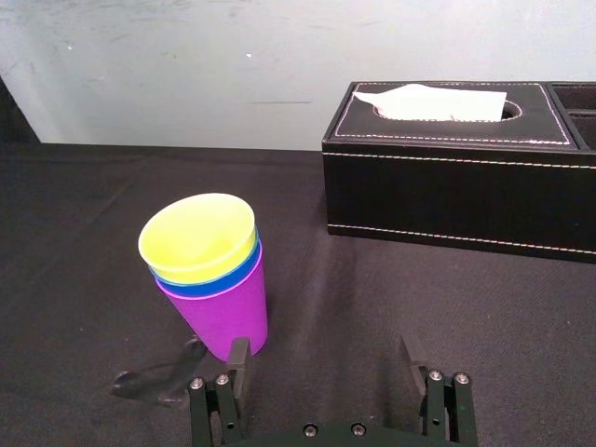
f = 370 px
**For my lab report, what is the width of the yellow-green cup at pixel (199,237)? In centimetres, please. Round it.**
Around 6 centimetres across.

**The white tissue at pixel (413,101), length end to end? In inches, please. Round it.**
close to 4 inches

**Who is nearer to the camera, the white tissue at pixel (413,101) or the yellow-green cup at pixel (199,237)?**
The yellow-green cup, by the look of it.

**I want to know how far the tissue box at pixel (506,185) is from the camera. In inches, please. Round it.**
Maybe 10 inches.

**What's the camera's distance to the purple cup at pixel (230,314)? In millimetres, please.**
About 209 millimetres from the camera.

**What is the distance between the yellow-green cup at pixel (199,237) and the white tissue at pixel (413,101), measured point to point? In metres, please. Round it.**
roughly 0.20 metres

